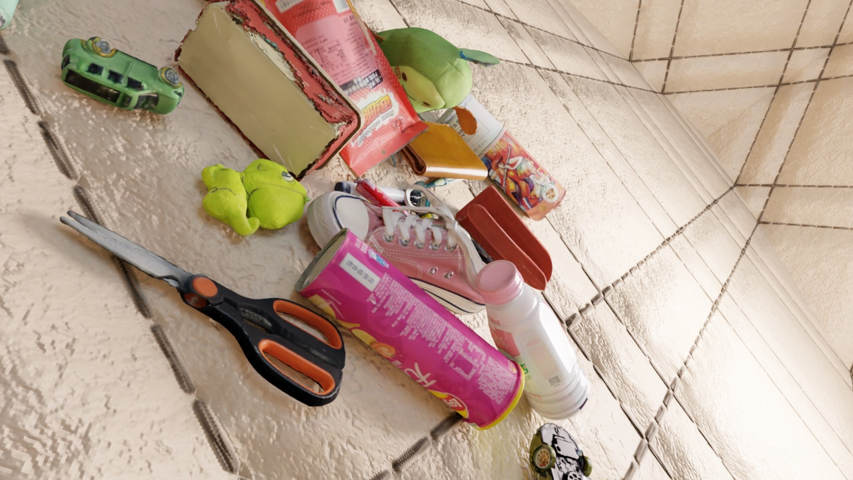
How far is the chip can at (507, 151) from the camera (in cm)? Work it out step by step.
Opposite edges: (452, 107), (553, 209)
Actual size across the view ≈ 21.4 cm
Apparent size = √((553 − 452)² + (209 − 107)²) = 144 px
Focal length ≈ 610 px
Distance = focal length × actual size ÷ apparent size = 610 × 21.4 ÷ 144 = 90.7 cm
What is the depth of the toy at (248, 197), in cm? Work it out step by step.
Opposite edges: (203, 198), (308, 198)
Actual size across the view ≈ 9.2 cm
Apparent size = 308 − 203 = 105 px
Distance = focal length × actual size ÷ apparent size = 610 × 9.2 ÷ 105 = 53.4 cm
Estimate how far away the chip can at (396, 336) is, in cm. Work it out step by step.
Opposite edges: (315, 256), (512, 409)
Actual size across the view ≈ 22.0 cm
Apparent size = √((512 − 315)² + (409 − 256)²) = 249 px
Distance = focal length × actual size ÷ apparent size = 610 × 22.0 ÷ 249 = 53.9 cm
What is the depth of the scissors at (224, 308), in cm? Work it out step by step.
Opposite edges: (69, 211), (339, 391)
Actual size across the view ≈ 24.3 cm
Apparent size = √((339 − 69)² + (391 − 211)²) = 324 px
Distance = focal length × actual size ÷ apparent size = 610 × 24.3 ÷ 324 = 45.8 cm
